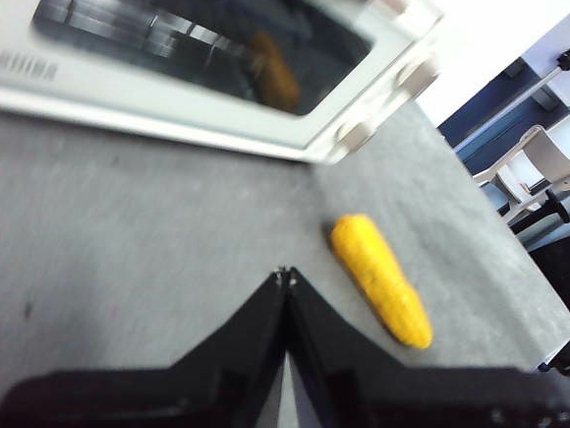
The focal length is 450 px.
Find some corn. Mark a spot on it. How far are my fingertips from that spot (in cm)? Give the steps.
Where the fingertips would meet: at (289, 299), depth ≈ 12.3 cm
Corn: at (360, 245), depth ≈ 40.8 cm
Forward = object depth - fingertip depth = 40.8 - 12.3 = 28.5 cm
Right of the fingertips ≈ 6.7 cm
Down from the fingertips ≈ 1.9 cm
Straight-line distance = √(forward² + right² + down²) = √(28.5² + 6.7² + 1.9²) = 29.3 cm
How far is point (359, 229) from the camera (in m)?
0.414
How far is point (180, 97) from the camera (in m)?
0.301
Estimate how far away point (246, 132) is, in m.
0.367
